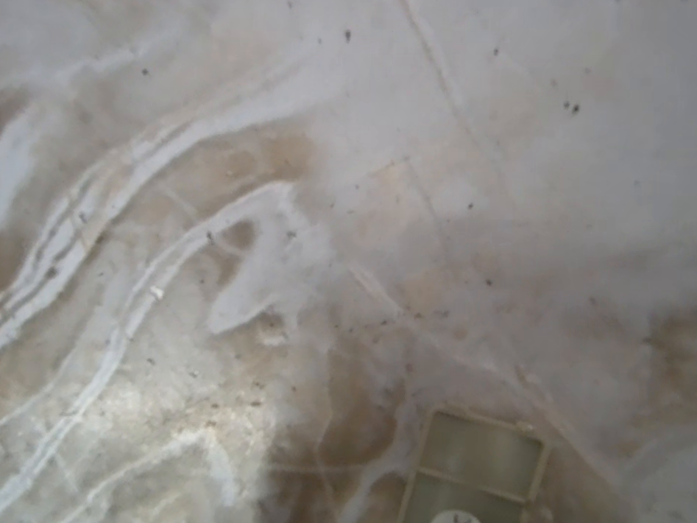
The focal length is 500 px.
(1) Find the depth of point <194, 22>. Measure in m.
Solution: Somewhere near 0.093 m.
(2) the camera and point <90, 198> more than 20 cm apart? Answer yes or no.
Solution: No.
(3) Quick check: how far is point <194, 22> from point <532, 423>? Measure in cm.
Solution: ~9.4 cm
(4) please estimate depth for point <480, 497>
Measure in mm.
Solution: Maybe 95 mm.
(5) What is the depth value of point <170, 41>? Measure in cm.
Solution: It's about 9.4 cm away.
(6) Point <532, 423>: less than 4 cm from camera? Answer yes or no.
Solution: No.
